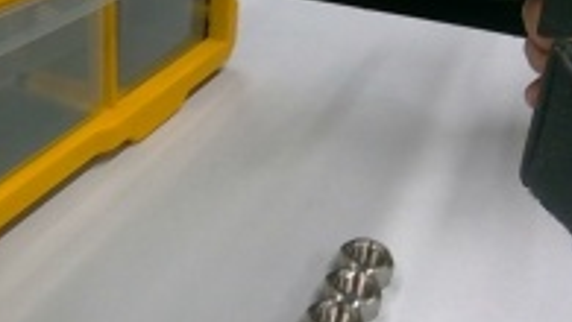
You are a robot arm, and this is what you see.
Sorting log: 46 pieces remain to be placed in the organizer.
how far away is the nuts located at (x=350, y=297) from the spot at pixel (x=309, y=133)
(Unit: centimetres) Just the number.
14.4
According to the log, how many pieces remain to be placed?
46 pieces
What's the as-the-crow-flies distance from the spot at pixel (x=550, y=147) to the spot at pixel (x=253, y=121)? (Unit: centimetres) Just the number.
31.2
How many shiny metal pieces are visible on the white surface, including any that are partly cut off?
Three
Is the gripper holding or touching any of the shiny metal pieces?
No, nothing is touching the shiny metal pieces apart from one another and the surface.
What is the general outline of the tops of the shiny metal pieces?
Round
